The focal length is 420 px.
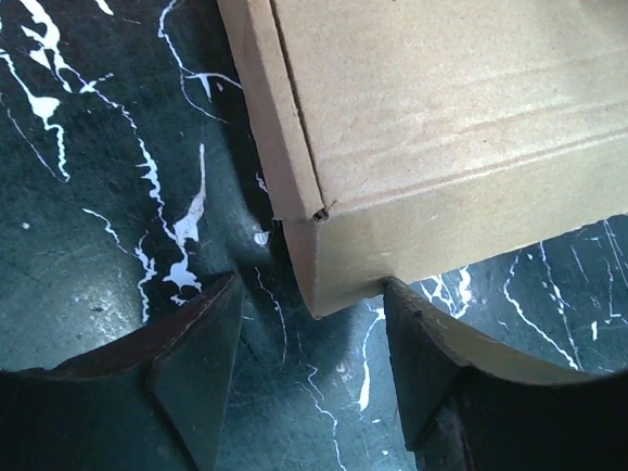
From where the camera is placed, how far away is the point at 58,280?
13.8cm

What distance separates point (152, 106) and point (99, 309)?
0.233 ft

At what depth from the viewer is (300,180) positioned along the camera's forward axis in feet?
0.35

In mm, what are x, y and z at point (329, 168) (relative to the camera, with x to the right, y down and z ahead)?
(4, -17, 108)

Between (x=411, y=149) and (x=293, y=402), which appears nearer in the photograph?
(x=411, y=149)

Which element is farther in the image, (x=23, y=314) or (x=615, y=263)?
(x=615, y=263)

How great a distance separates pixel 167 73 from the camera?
145 millimetres

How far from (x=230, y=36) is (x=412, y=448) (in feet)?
0.45

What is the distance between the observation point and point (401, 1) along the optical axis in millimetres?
112

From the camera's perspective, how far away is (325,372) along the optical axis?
16.3 centimetres

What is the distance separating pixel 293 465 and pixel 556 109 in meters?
0.15

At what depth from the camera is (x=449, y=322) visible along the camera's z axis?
10.1 cm

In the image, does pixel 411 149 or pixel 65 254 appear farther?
pixel 65 254

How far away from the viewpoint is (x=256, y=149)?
6.06 inches

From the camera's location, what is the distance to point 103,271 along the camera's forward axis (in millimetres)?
142

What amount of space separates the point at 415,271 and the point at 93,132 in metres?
0.12

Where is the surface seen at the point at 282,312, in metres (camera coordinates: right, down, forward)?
(-0.012, 0.029, 0.158)

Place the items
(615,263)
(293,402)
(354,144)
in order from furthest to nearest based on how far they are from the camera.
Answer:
(615,263), (293,402), (354,144)

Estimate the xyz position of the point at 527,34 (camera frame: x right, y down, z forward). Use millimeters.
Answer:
(63, -59, 122)

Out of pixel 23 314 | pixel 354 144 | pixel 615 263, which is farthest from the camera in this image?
pixel 615 263

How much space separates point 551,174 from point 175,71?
0.425ft

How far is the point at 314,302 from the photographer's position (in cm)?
14.3

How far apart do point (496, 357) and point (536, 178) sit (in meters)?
0.07
